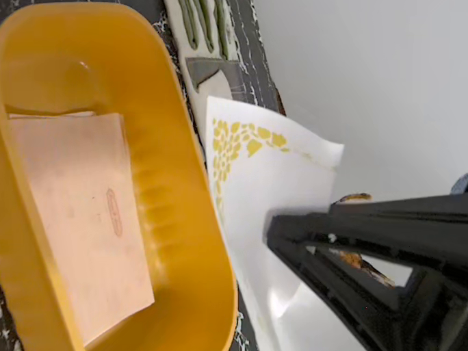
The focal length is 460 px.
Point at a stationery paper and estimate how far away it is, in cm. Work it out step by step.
Pixel: (74, 154)
Edge pixels: (64, 116), (126, 317)
Span in pixels = sqrt((126 - 64)**2 + (317 - 116)**2) = 210 px
Real span ~ 13.6 cm
Depth = focal length * real span / span in pixels = 460 * 13.6 / 210 = 29.8 cm
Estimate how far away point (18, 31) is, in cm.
24.1
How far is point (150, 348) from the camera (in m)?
0.324
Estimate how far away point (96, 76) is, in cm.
34.3
